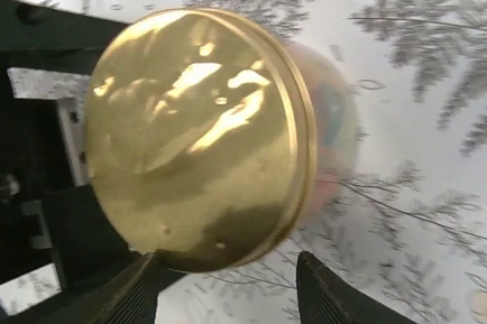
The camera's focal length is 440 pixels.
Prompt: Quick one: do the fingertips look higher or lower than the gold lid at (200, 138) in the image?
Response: Lower

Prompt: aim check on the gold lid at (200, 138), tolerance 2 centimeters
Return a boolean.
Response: False

